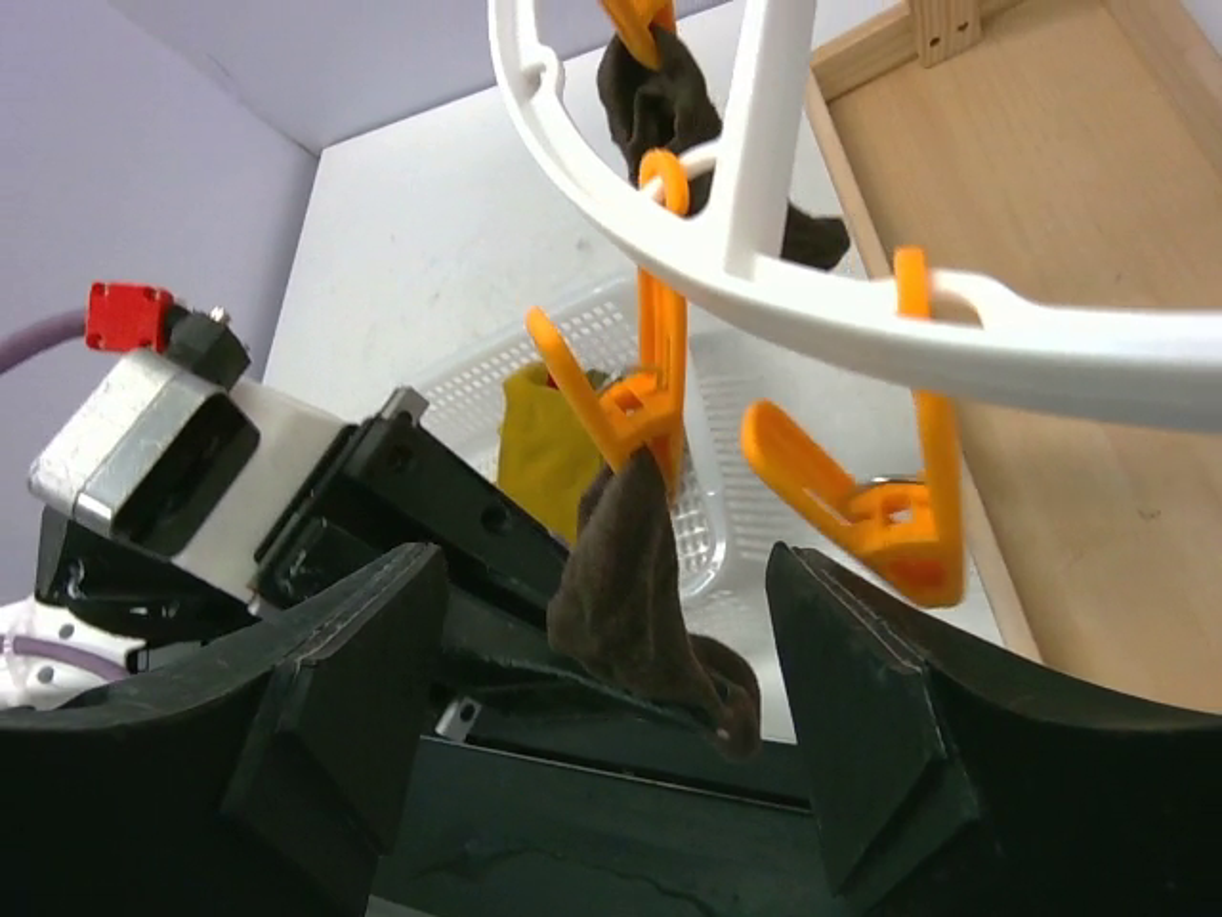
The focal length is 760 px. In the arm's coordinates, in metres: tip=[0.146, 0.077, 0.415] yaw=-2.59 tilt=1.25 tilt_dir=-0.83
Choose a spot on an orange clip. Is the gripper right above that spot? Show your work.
Orange clip: pixel (638, 411)
Where the gripper would land: (609, 556)
Gap right in the image ≈ 0.013 m
Gap up in the image ≈ 0.026 m
Image right, in the arm's axes = (cos(yaw), sin(yaw)) = (cos(-2.59), sin(-2.59)) = (-0.852, -0.524)
Image up, in the arm's axes = (-sin(yaw), cos(yaw)) = (0.524, -0.852)
Move = gap right × image right + gap up × image up = 0.013 × (-0.852, -0.524) + 0.026 × (0.524, -0.852) = (0.003, -0.029) m
New position = tip + move = (0.146, 0.077) + (0.003, -0.029) = (0.149, 0.048) m
Distance to move = √(0.003² + (-0.029)²) = 0.029 m
Lined up (within 0.02 m)? 0.029 ≥ 0.02, so no
